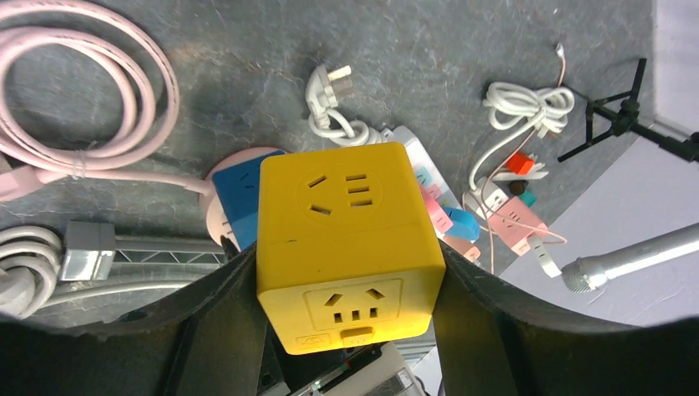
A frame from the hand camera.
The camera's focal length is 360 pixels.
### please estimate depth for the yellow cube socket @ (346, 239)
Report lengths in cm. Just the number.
11.7

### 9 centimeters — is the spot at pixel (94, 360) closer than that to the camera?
Yes.

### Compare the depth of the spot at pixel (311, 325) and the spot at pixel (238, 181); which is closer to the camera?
spot at pixel (311, 325)

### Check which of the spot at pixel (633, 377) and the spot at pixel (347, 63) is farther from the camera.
spot at pixel (347, 63)

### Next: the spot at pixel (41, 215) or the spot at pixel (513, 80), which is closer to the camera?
spot at pixel (41, 215)

